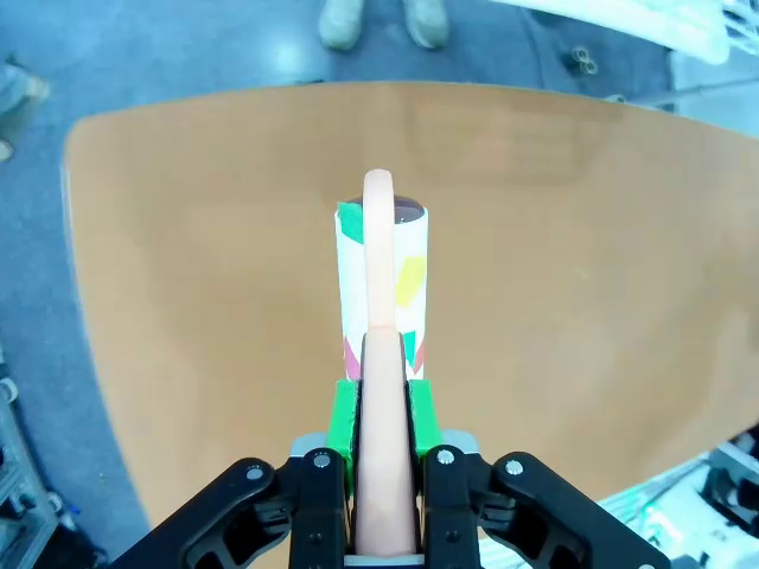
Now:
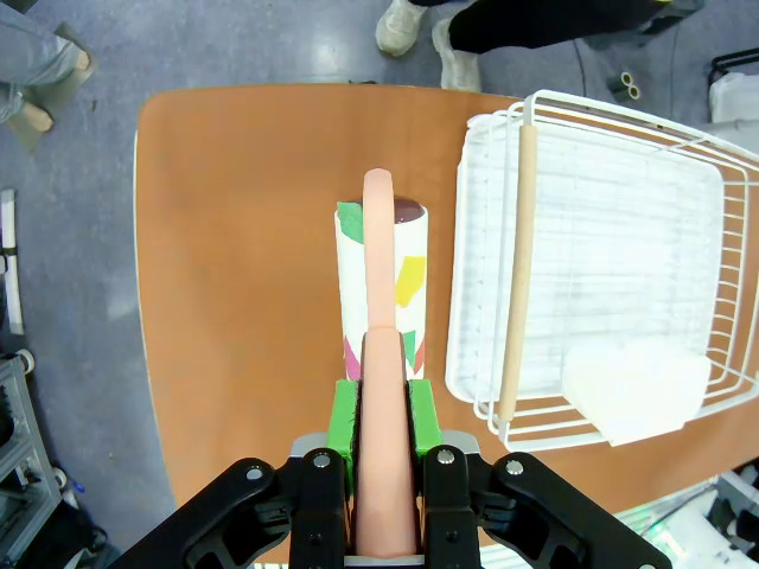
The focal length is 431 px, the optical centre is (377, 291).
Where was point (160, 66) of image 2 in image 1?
[111, 85]
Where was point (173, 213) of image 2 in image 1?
[111, 239]
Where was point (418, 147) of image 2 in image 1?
[340, 148]
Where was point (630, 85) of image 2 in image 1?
[586, 61]
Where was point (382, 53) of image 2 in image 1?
[329, 49]
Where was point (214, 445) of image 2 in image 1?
[176, 459]
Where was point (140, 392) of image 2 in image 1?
hidden
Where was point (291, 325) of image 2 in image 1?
[232, 337]
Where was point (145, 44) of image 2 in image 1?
[94, 64]
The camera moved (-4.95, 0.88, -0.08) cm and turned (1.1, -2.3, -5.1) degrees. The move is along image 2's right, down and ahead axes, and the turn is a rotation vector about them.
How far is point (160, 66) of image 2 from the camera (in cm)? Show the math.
Match in image 1: (111, 85)
Lens distortion: too large to triangulate
Depth by eye: about 106.1 cm
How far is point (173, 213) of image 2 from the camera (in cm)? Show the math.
Match in image 1: (111, 239)
Lens distortion: too large to triangulate
Depth by eye: about 40.2 cm
